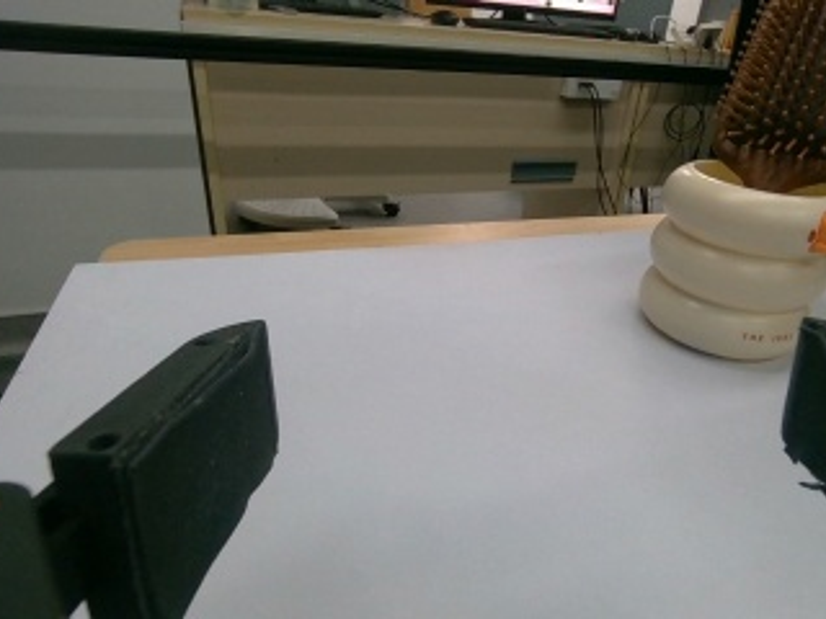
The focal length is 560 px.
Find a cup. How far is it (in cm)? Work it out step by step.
Location: (747, 282)
Opposite edges: (725, 358), (760, 191)
Size in pixels = √((760 − 725)² + (358 − 191)²) = 171 px
Actual size ≈ 9.6 cm
Depth = focal length × actual size / size in pixels = 560 × 9.6 / 171 = 31.4 cm
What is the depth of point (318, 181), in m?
1.444
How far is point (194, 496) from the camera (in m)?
0.069
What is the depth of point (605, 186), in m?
1.750
